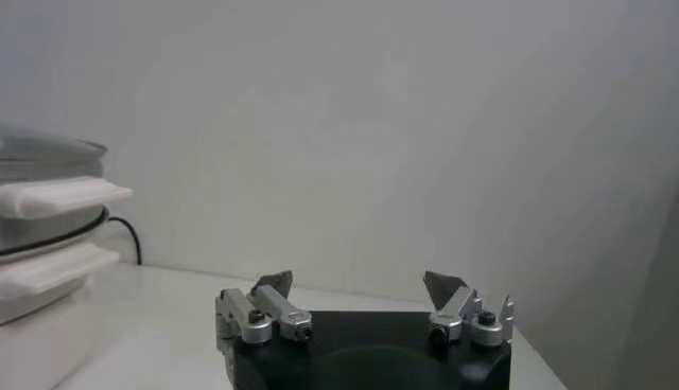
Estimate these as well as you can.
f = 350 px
In this picture, how far from the camera is pixel (136, 71)? Use a full sentence.
The distance between the camera and pixel (136, 71) comes out to 22.3 inches.
does pixel (20, 336) exceed 5 inches in distance from the camera
True or false?
True.
How far back from the lens is pixel (564, 359)? Use a full sentence.
In camera coordinates, pixel (564, 359) has a depth of 21.9 inches.
what is distance of pixel (440, 20) to the camera
Use a full sentence.
Pixel (440, 20) sits 19.6 inches from the camera.
Need depth of pixel (206, 266) from the camera. Use a full sentence.
Pixel (206, 266) appears at a camera distance of 23.9 inches.
i need the depth for pixel (567, 355)
Use a full sentence.
Pixel (567, 355) sits 21.8 inches from the camera.
